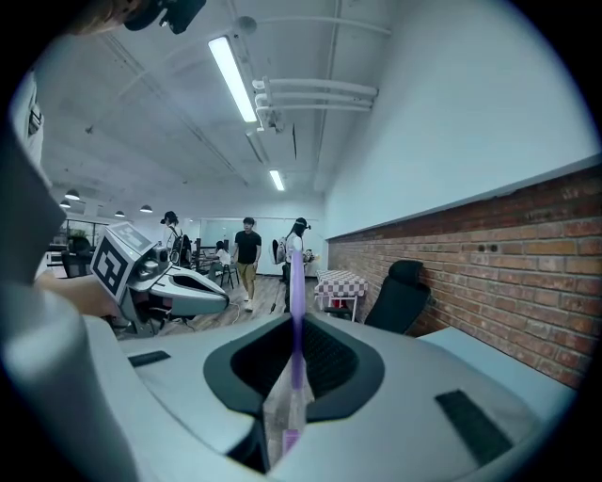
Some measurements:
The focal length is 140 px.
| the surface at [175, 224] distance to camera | 1.60 m |
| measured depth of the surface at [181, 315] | 0.14 m |
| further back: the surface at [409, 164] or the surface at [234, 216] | the surface at [234, 216] |
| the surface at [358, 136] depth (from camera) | 1.52 m |
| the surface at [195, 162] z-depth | 2.91 m |
